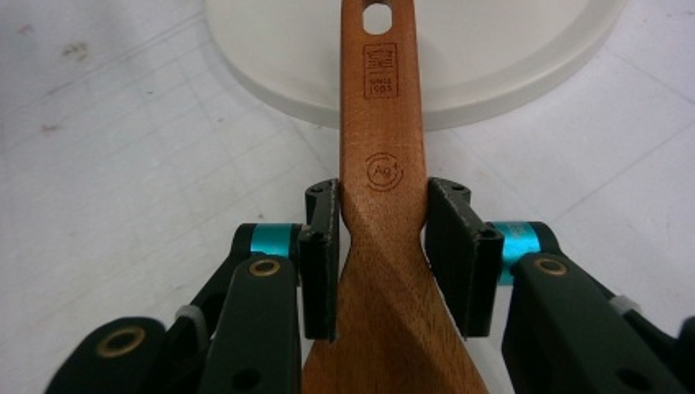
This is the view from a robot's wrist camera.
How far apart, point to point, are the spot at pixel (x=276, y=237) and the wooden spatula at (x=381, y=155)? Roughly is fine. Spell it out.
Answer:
Thirty-five millimetres.
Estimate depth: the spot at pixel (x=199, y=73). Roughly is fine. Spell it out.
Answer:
One hundred seventy-seven millimetres.
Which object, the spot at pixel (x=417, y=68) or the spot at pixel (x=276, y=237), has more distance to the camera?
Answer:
The spot at pixel (x=417, y=68).
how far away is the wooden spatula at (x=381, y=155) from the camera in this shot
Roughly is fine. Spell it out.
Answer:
Ninety-one millimetres.
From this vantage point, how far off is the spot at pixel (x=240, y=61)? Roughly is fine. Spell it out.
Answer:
One hundred sixty millimetres.
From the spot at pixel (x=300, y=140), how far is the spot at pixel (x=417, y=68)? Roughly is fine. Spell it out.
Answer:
Sixty-four millimetres.
